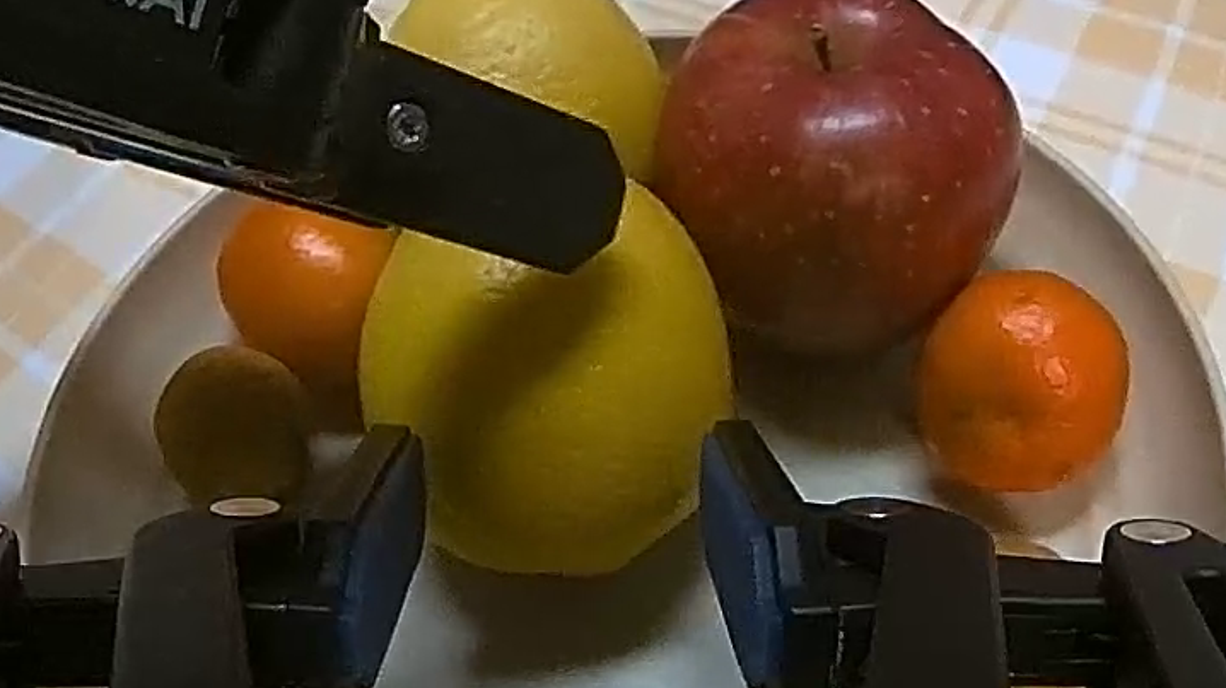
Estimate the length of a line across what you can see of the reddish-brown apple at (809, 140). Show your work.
Real size ≈ 6.0 cm
Endpoints: (701, 32), (958, 289)
Size in the image = sqrt((958 - 701)^2 + (289 - 32)^2) = 363 px
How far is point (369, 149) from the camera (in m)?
0.12
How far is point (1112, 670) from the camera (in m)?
0.08
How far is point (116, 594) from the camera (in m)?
0.09
